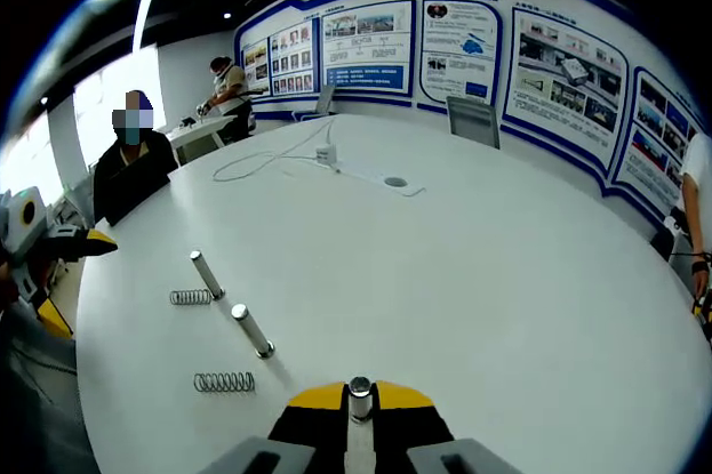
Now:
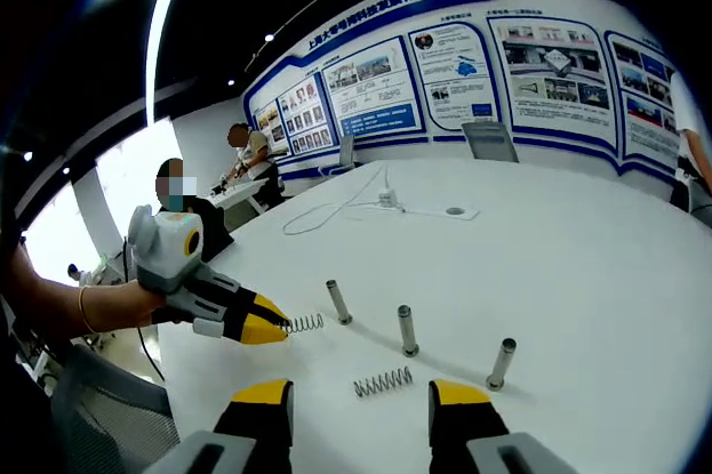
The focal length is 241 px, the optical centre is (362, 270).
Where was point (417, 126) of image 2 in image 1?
[404, 89]
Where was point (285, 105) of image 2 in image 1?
[275, 45]
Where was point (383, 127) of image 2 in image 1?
[368, 83]
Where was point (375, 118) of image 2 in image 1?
[362, 73]
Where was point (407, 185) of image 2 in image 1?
[359, 144]
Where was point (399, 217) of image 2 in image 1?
[331, 178]
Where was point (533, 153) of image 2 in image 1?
[518, 146]
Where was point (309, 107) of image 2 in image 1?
[298, 51]
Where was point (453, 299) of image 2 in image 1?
[338, 296]
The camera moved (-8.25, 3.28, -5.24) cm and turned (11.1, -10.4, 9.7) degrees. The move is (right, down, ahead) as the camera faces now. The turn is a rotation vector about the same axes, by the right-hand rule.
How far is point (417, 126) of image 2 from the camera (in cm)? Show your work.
Match in image 1: (404, 89)
Lens distortion: too large to triangulate
Depth by eye: about 201.6 cm
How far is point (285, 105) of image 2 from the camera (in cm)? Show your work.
Match in image 1: (275, 45)
Lens distortion: too large to triangulate
Depth by eye: about 291.6 cm
